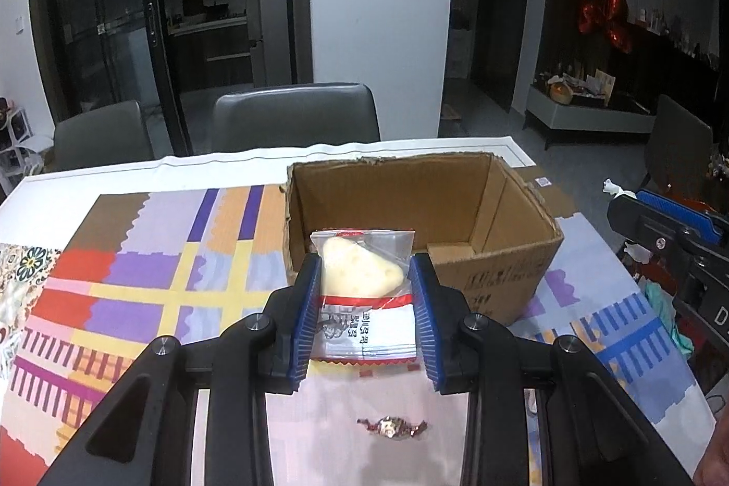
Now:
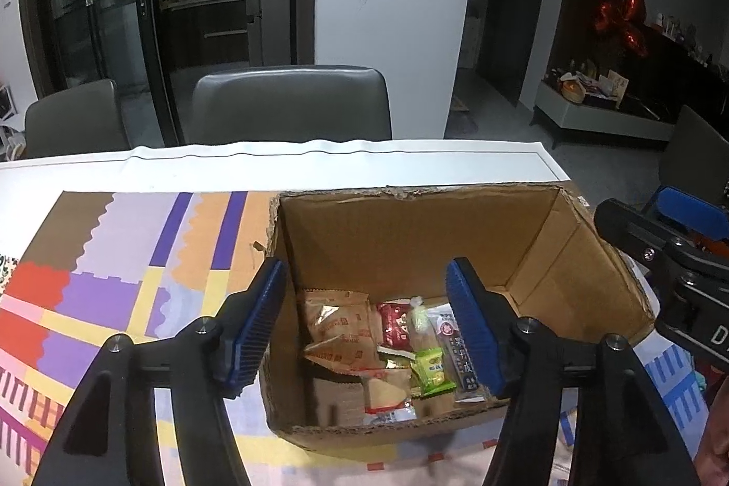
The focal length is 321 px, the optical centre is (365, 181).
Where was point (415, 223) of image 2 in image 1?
[384, 182]
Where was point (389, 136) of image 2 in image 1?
[378, 138]
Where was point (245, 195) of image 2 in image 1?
[262, 187]
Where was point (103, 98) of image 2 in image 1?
[131, 117]
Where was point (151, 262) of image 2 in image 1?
[188, 239]
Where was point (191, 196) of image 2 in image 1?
[218, 190]
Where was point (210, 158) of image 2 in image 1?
[231, 162]
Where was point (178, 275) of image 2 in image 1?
[212, 246]
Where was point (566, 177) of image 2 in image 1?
[532, 164]
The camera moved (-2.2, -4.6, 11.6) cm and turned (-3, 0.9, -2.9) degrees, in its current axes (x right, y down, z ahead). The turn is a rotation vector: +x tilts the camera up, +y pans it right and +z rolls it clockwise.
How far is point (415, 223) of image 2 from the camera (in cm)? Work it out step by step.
Same point in image 1: (384, 182)
Lens distortion: small
Corrected for the turn = (384, 182) rotated by (3, -0.9, 2.9) degrees = (379, 166)
Disparity in y = 166 − 223 = -57 px
Pixels from centre = 166 − 181 = -15 px
Depth = (focal length × move down − pixels from centre × move ahead) ÷ disparity = (321 × (-4.6) − (-15) × 11.6) ÷ (-57) = (-1476.6 − (-174)) ÷ (-57) = -1302.6 ÷ (-57) = 22.9 cm
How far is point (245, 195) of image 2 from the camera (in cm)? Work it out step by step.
Same point in image 1: (262, 187)
Lens distortion: small
Corrected for the turn = (262, 187) rotated by (3, -0.9, 2.9) degrees = (257, 165)
Disparity in y = 165 − 195 = -30 px
Pixels from centre = 165 − 181 = -16 px
Depth = (focal length × move down − pixels from centre × move ahead) ÷ disparity = (321 × (-4.6) − (-16) × 11.6) ÷ (-30) = (-1476.6 − (-185.6)) ÷ (-30) = -1291 ÷ (-30) = 43.0 cm
